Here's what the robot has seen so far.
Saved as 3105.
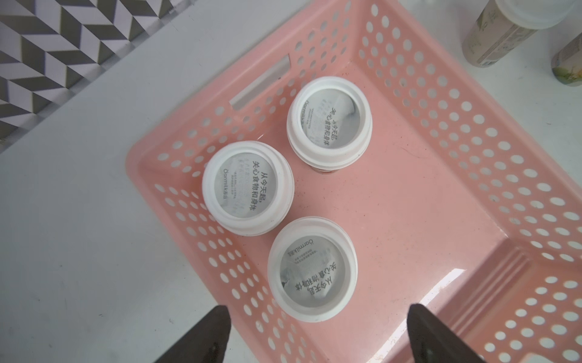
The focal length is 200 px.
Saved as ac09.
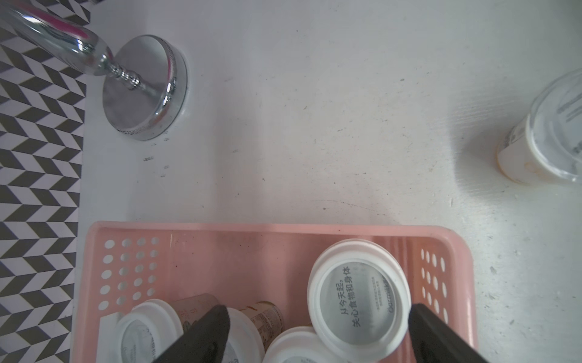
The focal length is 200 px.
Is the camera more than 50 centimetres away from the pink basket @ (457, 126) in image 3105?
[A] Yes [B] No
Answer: B
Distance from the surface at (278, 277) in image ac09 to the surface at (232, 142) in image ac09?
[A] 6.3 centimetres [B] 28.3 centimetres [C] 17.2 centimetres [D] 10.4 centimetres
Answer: C
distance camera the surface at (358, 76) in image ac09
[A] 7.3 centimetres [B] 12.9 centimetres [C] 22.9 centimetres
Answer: C
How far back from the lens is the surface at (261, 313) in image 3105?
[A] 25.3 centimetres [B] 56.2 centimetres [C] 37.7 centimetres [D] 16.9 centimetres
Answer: D
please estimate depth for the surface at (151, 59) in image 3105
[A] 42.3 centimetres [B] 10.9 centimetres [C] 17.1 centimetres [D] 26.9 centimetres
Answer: D
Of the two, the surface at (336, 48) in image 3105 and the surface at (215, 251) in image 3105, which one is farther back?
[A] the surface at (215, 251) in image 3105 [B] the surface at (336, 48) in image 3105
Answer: B
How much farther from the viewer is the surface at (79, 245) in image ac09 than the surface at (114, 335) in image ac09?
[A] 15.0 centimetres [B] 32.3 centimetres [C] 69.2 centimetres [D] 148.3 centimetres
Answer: A
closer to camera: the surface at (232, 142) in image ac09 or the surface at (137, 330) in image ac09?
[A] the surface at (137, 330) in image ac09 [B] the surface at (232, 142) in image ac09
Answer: A
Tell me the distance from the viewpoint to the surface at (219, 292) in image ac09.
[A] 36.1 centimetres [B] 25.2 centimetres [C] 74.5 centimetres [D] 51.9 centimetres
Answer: B
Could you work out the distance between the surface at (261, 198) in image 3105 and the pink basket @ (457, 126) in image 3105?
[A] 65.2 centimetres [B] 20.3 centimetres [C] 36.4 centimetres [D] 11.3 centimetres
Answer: B
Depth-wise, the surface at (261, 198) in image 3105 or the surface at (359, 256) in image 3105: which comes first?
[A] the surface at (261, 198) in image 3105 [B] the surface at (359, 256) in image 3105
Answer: A
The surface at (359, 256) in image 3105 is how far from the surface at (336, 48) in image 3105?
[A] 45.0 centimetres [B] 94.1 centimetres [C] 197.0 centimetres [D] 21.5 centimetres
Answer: D
